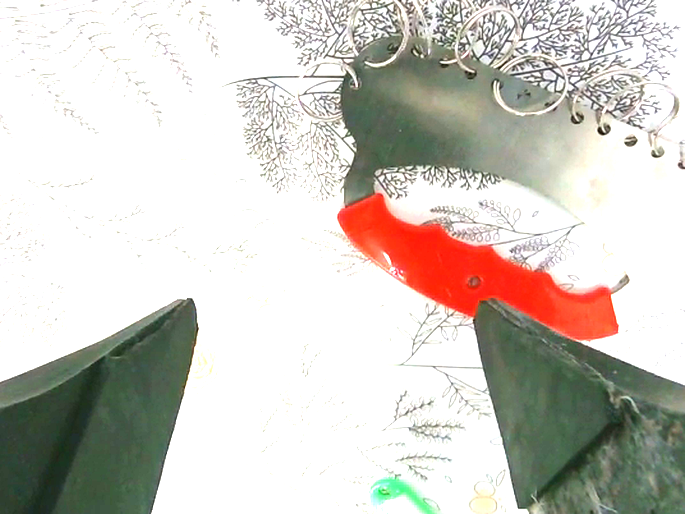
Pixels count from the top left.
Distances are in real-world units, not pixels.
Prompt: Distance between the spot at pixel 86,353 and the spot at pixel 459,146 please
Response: Approx. 5.5 in.

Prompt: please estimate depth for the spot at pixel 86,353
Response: Approx. 3.9 in.

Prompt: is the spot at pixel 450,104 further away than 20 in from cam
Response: No.

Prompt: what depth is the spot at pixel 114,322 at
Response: Approx. 9.4 in.

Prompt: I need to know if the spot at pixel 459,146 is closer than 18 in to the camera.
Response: Yes.

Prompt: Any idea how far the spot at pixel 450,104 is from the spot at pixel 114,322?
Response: Approx. 7.2 in.

